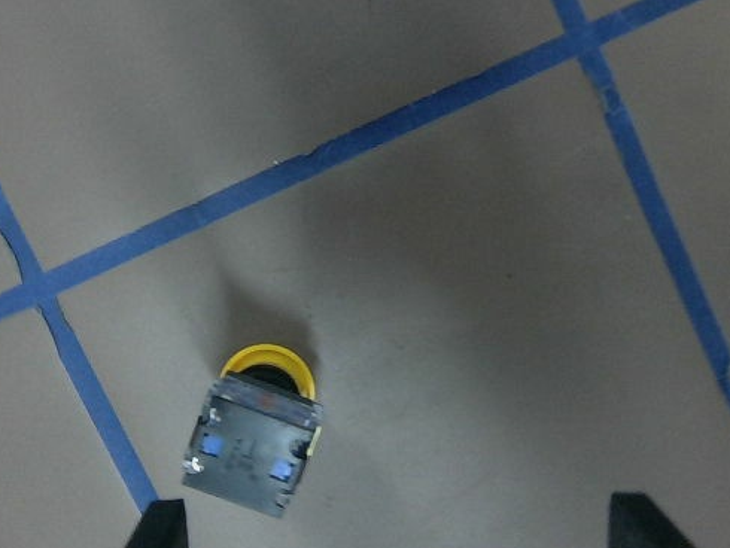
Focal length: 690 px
1. The spot at pixel (359, 291) closer than the spot at pixel (262, 478)? True or false?
false
2. Estimate how far from the lens the spot at pixel (249, 37) is.
10.6 in
3. is the spot at pixel (87, 335) further away than 7 in from cam
True or false?
true
4. Estimate the camera's range to the spot at pixel (538, 81).
10.9 in
